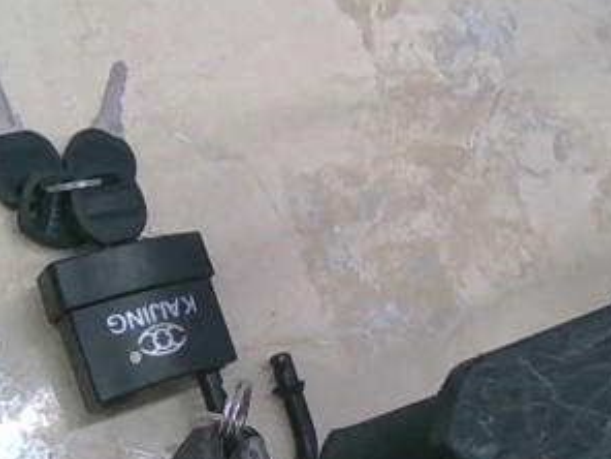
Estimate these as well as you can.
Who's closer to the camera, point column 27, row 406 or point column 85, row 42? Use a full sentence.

Depth-wise, of point column 27, row 406 and point column 85, row 42, the nearer is point column 27, row 406.

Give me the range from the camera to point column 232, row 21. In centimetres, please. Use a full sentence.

Relative to the camera, point column 232, row 21 sits at a depth of 36.3 cm.

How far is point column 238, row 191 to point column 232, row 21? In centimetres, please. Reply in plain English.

Straight-line distance, point column 238, row 191 to point column 232, row 21: 8.2 cm.

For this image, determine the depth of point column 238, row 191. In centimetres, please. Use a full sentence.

From the lens, point column 238, row 191 is about 32.8 cm away.

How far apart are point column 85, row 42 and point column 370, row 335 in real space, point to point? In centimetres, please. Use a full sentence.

From point column 85, row 42 to point column 370, row 335 it is 16.2 cm.

